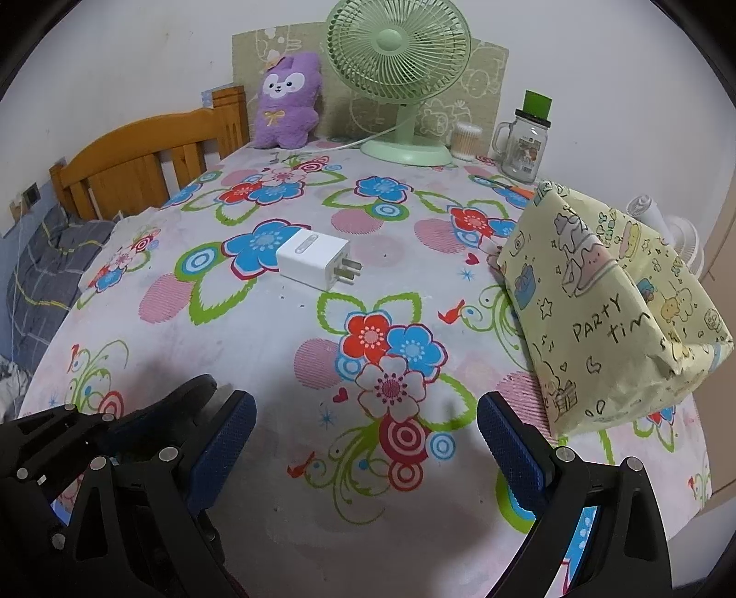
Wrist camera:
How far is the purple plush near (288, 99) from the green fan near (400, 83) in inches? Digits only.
9
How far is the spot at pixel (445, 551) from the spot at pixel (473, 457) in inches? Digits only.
2
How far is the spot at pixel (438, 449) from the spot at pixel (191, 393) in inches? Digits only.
5
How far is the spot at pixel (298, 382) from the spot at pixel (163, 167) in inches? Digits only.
32
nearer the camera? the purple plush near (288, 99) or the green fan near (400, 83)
green fan
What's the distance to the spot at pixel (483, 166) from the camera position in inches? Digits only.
18
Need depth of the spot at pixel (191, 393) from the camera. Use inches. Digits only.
5
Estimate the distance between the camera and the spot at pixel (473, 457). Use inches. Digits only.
5
